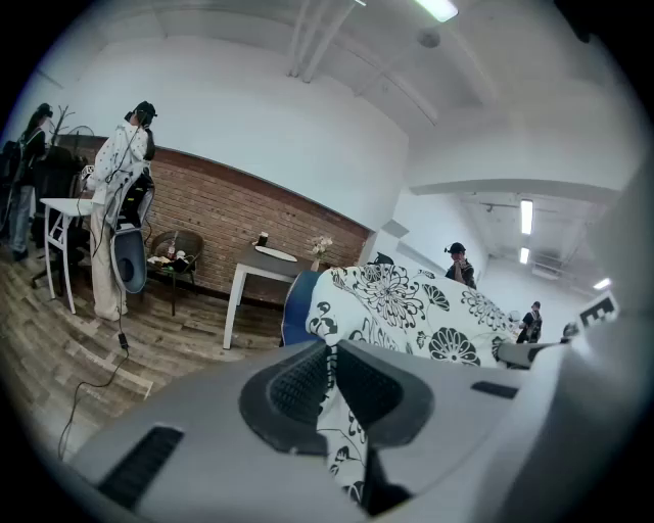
(1) Range to the point at (291,174)?
Options: 1.03 m | 0.72 m | 1.47 m | 0.51 m
Solution: 1.47 m
(2) How far does the point at (431,174) lie from the point of view of this shot?
Options: 7.15 m | 15.61 m | 3.28 m | 1.50 m
Solution: 1.50 m
(3) What's farther from the viewpoint: the point at (426,181) or the point at (282,274)?
Options: the point at (426,181) | the point at (282,274)
Solution: the point at (426,181)
